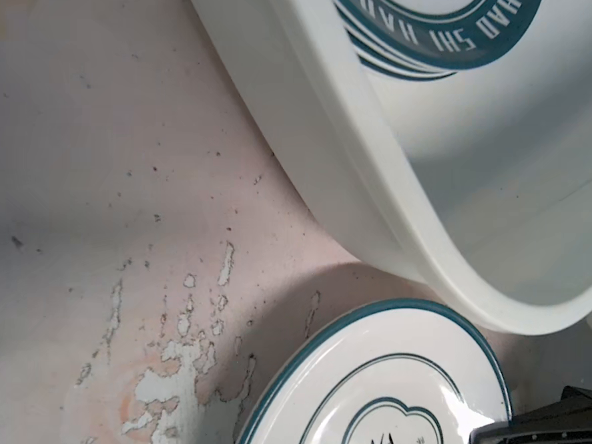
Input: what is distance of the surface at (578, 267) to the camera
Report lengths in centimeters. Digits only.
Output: 16.9
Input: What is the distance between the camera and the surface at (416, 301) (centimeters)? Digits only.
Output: 20.5
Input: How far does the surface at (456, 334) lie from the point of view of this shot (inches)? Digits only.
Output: 8.6
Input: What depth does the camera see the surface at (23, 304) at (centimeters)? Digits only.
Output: 14.9
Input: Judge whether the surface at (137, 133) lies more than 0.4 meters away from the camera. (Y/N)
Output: N
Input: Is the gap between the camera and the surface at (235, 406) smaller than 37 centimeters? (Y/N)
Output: Y
